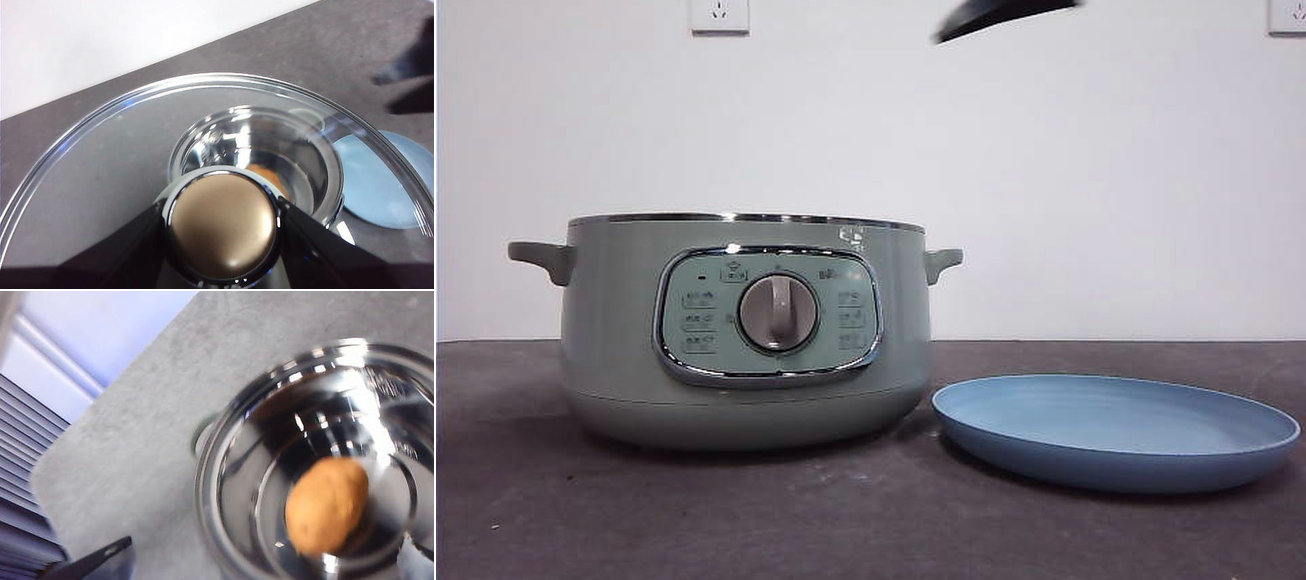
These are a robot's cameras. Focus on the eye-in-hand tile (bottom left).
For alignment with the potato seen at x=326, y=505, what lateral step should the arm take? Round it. Right by 5cm
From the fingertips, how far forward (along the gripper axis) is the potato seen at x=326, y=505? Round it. 17cm
